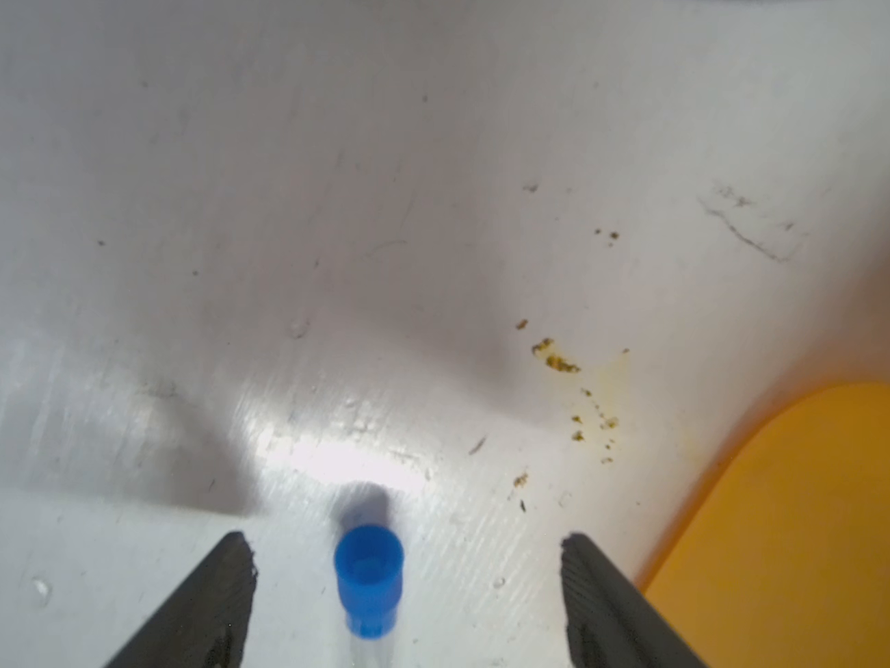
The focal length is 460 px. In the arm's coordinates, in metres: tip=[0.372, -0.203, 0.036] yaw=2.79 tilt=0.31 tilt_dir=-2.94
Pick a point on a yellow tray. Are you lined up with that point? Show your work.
Yellow tray: pixel (835, 555)
Going straight down, the gripper lands at: (361, 484)
Gap right in the picture ≈ 0.104 m
Gap up in the picture ≈ -0.012 m
Picture right, in the arm's axes = (cos(yaw), sin(yaw)) = (cos(2.79), sin(2.79)) = (-0.939, 0.344)
Picture up, in the arm's axes = (-sin(yaw), cos(yaw)) = (-0.344, -0.939)
Move = gap right * picture right + gap up * picture up = 0.104 * (-0.939, 0.344) + (-0.012) * (-0.344, -0.939) = (-0.094, 0.047) m
New position = tip + move = (0.372, -0.203) + (-0.094, 0.047) = (0.278, -0.156) m
Distance to move = sqrt((-0.094)^2 + 0.047^2) = 0.105 m
Lined up (within 0.02 m)? 0.105 >= 0.02, so no
